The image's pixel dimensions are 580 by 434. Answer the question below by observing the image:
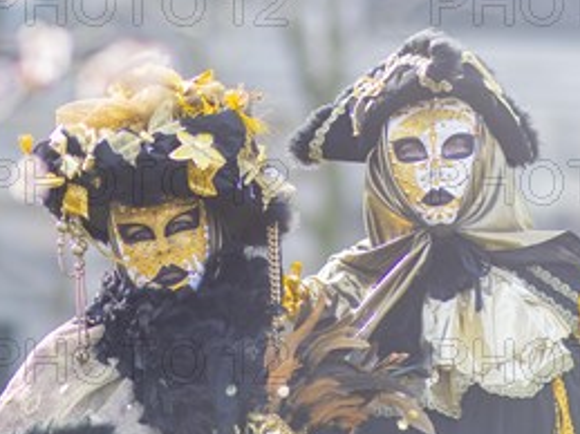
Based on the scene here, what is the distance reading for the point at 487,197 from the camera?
11.2 metres

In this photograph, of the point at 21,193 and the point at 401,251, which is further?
the point at 21,193

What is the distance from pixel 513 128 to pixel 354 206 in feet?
149

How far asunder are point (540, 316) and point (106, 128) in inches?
51.2

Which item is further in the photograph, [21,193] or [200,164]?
[21,193]

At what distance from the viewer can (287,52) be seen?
207ft

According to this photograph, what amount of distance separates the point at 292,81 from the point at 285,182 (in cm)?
5390

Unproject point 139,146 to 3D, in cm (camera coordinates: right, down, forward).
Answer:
(-34, -16, 1027)

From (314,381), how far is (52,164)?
799 millimetres

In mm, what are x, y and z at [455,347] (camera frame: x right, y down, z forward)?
(407, 322, 11032)

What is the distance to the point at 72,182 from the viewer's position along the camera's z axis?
10.4 m

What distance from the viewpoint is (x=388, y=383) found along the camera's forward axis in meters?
10.7

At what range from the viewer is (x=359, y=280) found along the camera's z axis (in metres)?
11.4

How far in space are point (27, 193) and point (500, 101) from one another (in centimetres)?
164

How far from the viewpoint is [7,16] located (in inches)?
2276

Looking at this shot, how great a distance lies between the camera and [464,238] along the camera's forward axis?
11284mm

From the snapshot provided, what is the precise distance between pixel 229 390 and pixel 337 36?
43767 mm

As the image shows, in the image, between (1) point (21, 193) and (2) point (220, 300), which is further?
(1) point (21, 193)

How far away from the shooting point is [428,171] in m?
11.1

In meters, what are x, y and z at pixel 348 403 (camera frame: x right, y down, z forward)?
(0.14, 0.44, 10.48)

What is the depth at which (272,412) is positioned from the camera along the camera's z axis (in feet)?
33.8
